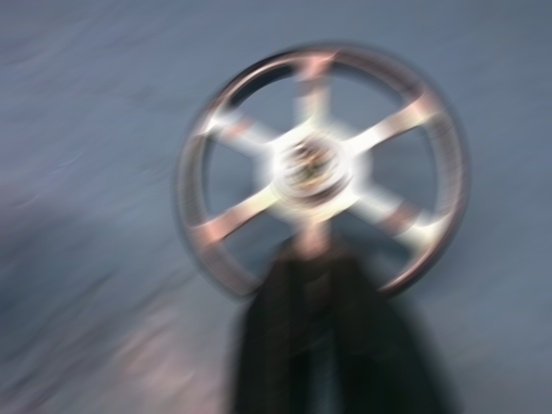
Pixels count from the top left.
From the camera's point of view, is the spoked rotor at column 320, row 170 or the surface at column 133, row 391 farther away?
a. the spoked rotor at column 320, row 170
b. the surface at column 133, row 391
b. the surface at column 133, row 391
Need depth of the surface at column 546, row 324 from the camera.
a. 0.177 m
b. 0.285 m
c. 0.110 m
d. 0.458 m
c. 0.110 m
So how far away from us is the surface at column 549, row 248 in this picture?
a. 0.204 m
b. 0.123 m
b. 0.123 m
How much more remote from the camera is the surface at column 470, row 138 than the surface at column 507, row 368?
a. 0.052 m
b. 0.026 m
a. 0.052 m
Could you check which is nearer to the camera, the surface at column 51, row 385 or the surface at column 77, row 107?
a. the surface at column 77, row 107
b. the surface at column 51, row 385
b. the surface at column 51, row 385
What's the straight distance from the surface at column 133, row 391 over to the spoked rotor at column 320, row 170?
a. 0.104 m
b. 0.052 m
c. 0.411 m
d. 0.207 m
a. 0.104 m
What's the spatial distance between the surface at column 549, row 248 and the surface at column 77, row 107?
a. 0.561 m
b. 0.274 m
b. 0.274 m
